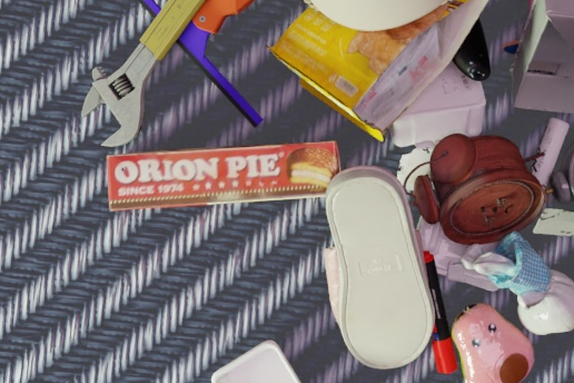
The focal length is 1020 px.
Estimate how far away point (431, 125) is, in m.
1.101
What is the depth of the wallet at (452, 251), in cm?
117.1
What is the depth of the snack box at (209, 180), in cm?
109.6
